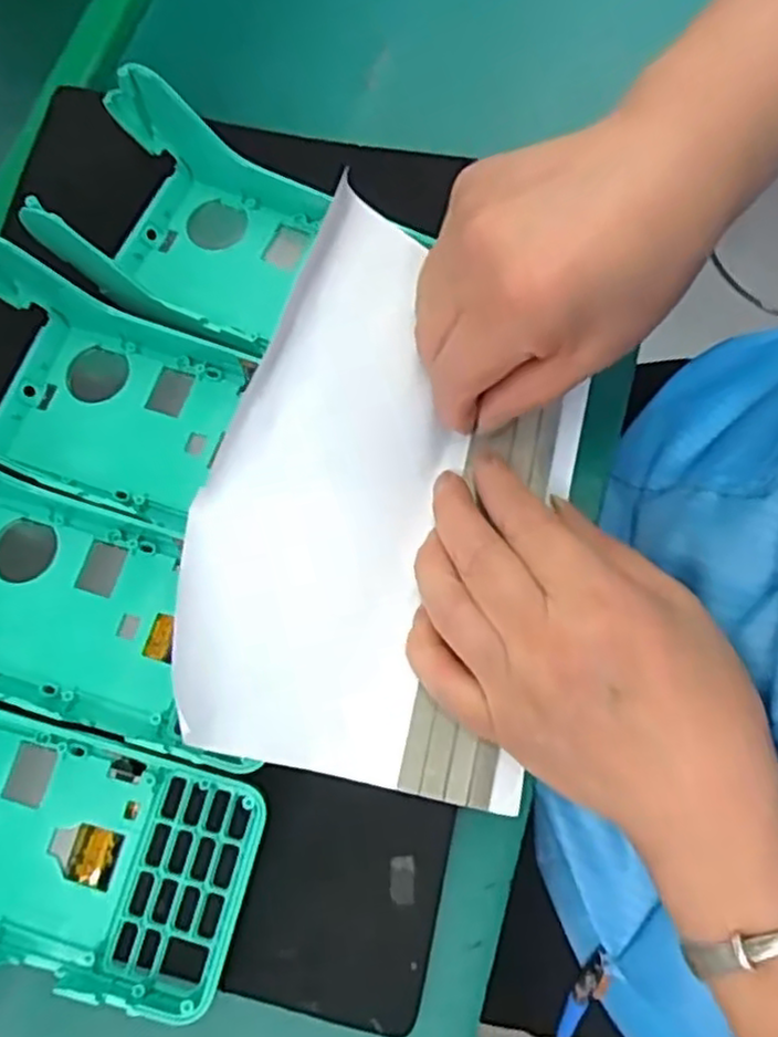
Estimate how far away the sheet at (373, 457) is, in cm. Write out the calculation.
Edge pixels: (345, 173), (248, 757)
Actual span: about 21.5 cm
Span in pixels = sqrt((345 - 248)^2 + (757 - 173)^2) = 592 px
Focal length: about 780 px
Distance from the camera = focal length * actual span / span in pixels = 780 * 21.5 / 592 = 28.3 cm
